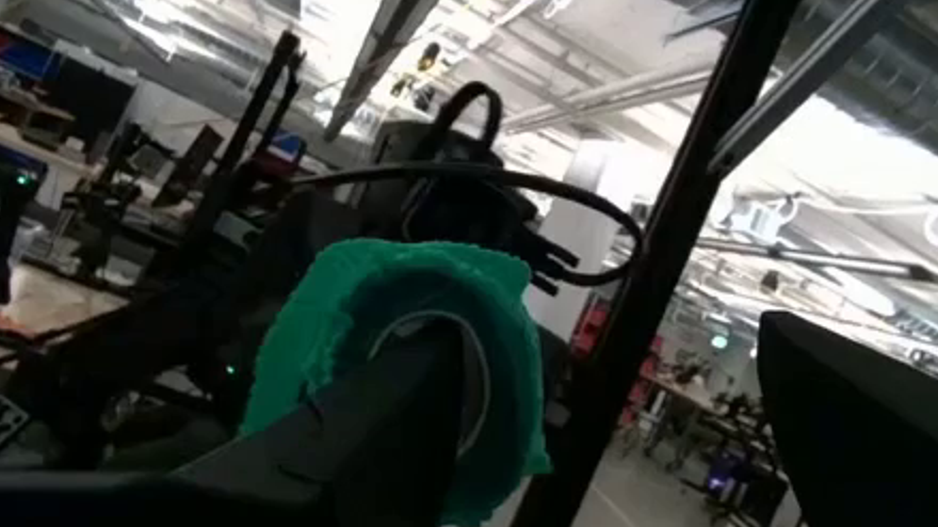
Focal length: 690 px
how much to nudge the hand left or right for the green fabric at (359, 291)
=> 3.6cm to the left
